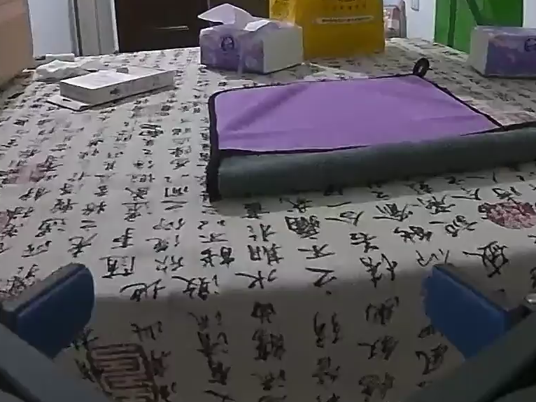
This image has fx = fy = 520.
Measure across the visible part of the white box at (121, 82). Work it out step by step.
Actual span ≈ 15.9 cm
Edge pixels: (62, 94), (174, 72)
Span in the image = √((174 - 62)² + (94 - 72)²) = 114 px
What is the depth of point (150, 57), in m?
0.957
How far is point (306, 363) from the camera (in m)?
0.288
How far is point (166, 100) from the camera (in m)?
0.652
